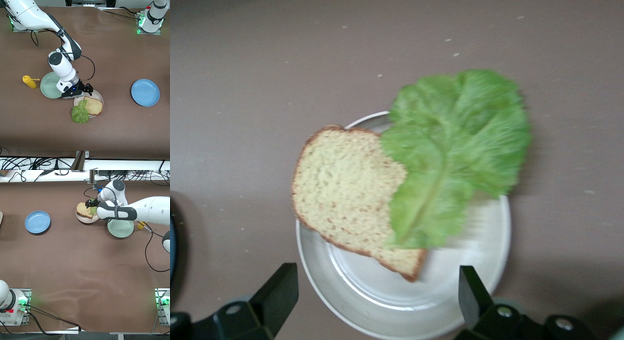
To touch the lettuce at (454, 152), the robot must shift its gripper 2.2 inches to the right, 2.7 inches up and 2.5 inches forward.
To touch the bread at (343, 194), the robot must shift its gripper 1.5 inches to the left, 1.1 inches up and 3.5 inches forward.
